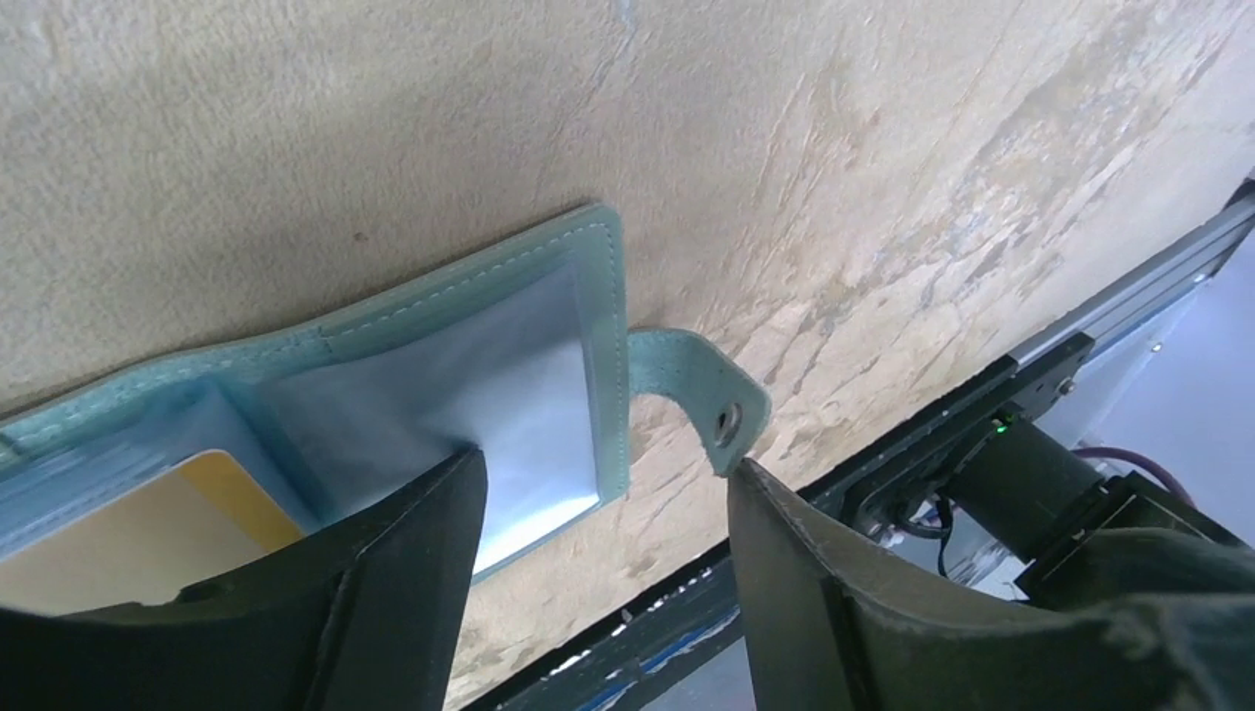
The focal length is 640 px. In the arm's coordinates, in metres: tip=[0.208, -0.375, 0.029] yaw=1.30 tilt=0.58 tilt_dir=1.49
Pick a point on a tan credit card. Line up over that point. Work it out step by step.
Tan credit card: pixel (197, 522)
Where the gripper would land: (570, 422)
Gap right in the picture ≈ -0.075 m
Gap up in the picture ≈ 0.022 m, ignoring height (the point only appears below the landing spot because of the viewpoint)
Picture right, in the arm's axes = (cos(yaw), sin(yaw)) = (cos(1.30), sin(1.30)) = (0.267, 0.964)
Picture up, in the arm's axes = (-sin(yaw), cos(yaw)) = (-0.964, 0.267)
Move = gap right * picture right + gap up * picture up = -0.075 * (0.267, 0.964) + 0.022 * (-0.964, 0.267) = (-0.041, -0.066) m
Goal = tip + move = (0.208, -0.375) + (-0.041, -0.066) = (0.167, -0.441) m
Length of the move = sqrt((-0.041)^2 + (-0.066)^2) = 0.078 m
Already lined up (within 0.02 m)? 0.078 >= 0.02, so no
